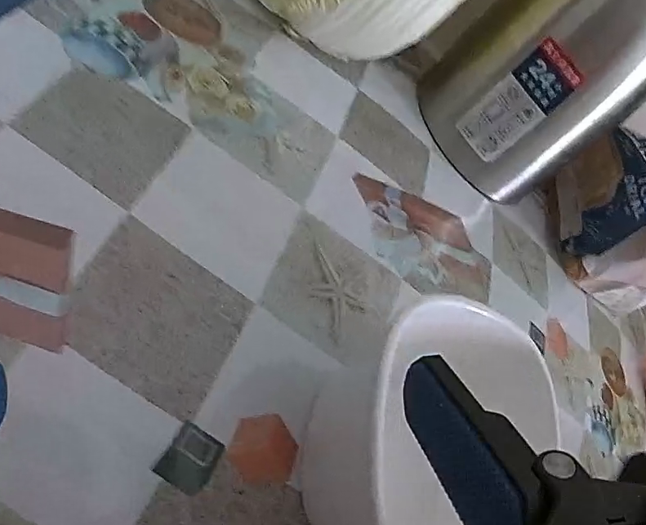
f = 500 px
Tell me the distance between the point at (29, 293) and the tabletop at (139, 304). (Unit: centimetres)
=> Roughly 4.3 centimetres in a straight line.
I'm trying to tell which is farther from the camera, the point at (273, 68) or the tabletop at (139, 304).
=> My answer is the point at (273, 68).
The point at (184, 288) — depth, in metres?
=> Close to 0.198 metres.
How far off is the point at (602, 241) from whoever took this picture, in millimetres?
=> Around 349 millimetres.
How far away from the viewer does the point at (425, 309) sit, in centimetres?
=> It's about 17.9 centimetres away.
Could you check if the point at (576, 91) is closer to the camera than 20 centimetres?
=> No.
